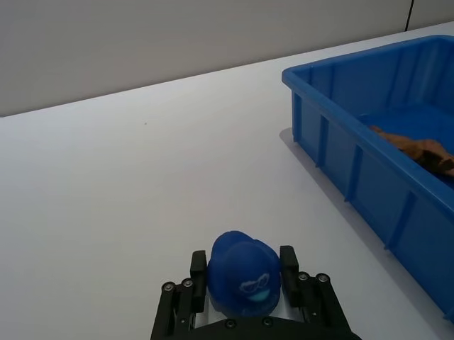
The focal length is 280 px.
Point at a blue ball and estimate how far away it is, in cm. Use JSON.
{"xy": [242, 273], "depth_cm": 14.3}
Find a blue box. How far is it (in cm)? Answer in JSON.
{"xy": [333, 67], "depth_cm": 25.5}
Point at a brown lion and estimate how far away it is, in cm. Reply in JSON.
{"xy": [418, 149], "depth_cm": 20.8}
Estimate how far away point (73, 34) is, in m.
0.390
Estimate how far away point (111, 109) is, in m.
0.370
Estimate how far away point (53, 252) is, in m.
0.203
